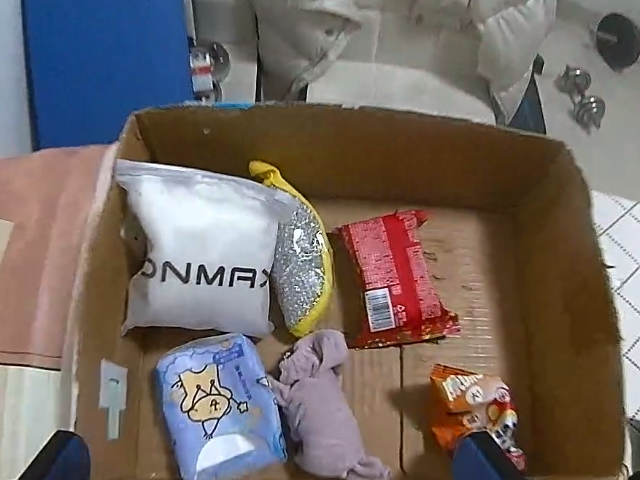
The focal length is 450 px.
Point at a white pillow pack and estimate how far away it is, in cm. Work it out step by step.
Pixel: (211, 227)
Opposite edges: (201, 329), (206, 171)
Apparent span = sqrt((206 - 201)**2 + (329 - 171)**2) = 158 px
Actual span ~ 10.4 cm
Depth = focal length * actual span / apparent span = 450 * 10.4 / 158 = 29.6 cm
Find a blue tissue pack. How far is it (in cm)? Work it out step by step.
Pixel: (220, 405)
Opposite edges: (201, 339), (238, 477)
Apparent span = sqrt((238 - 201)**2 + (477 - 339)**2) = 143 px
Actual span ~ 9.5 cm
Depth = focal length * actual span / apparent span = 450 * 9.5 / 143 = 29.9 cm
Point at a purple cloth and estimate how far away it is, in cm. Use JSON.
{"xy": [309, 389], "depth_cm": 28.6}
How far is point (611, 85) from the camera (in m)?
1.400
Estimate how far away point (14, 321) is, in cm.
34.5
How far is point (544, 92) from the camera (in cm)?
134.5
